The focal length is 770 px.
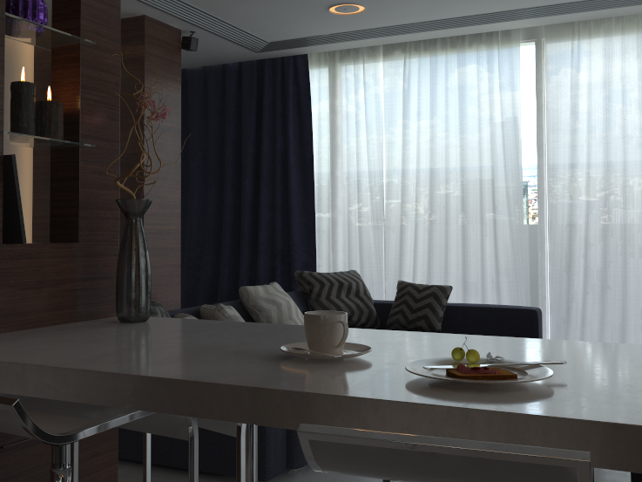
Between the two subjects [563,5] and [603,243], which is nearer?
[563,5]

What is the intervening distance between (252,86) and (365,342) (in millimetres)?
5323

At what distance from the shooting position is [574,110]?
5.67 metres

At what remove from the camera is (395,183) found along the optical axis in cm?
637

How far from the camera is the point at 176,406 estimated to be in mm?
1285

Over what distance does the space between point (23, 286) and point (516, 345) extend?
1.20 meters

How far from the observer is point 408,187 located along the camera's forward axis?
6.28 metres

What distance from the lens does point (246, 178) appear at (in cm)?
677

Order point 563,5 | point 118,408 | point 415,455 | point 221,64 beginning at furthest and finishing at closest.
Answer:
point 221,64, point 563,5, point 118,408, point 415,455

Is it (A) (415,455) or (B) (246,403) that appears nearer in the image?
(A) (415,455)

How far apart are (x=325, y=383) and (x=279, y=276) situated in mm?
5452

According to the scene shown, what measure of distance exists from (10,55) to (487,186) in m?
3.80

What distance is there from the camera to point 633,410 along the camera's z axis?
1083 millimetres

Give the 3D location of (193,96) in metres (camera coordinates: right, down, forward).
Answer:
(-1.18, -1.34, 7.01)

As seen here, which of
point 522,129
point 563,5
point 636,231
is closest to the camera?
point 563,5

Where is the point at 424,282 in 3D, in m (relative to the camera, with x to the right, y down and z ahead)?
(0.83, 0.33, 6.27)

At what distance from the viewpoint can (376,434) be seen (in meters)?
1.03

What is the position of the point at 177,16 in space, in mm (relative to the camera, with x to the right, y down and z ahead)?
(-1017, -1585, 5333)

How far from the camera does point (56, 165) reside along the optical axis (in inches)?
84.2

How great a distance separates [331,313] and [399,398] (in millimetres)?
442

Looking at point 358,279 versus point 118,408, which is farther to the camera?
point 358,279

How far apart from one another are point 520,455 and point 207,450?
2.39 meters

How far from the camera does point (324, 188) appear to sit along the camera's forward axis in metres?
6.62
